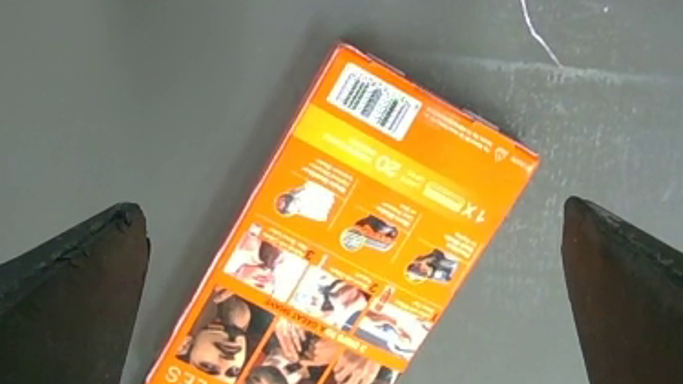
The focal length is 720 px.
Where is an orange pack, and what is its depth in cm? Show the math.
Location: (384, 194)
Edge pixels: (235, 227), (424, 334)
Apparent size = sqrt((424 - 235)**2 + (334 - 227)**2) = 217 px
Actual size ~ 9.6 cm
Distance = focal length * actual size / apparent size = 720 * 9.6 / 217 = 31.9 cm
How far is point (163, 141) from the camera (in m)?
0.314
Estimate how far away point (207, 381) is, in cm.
31.5
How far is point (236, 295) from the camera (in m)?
0.306
